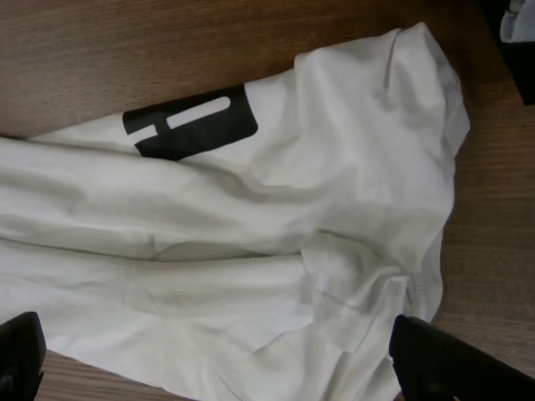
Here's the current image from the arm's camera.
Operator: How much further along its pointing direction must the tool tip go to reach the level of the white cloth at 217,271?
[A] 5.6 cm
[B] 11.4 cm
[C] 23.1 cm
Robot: B
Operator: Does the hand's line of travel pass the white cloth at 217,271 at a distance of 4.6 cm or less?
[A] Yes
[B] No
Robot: B
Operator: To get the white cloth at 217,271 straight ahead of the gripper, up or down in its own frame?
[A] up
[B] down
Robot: B
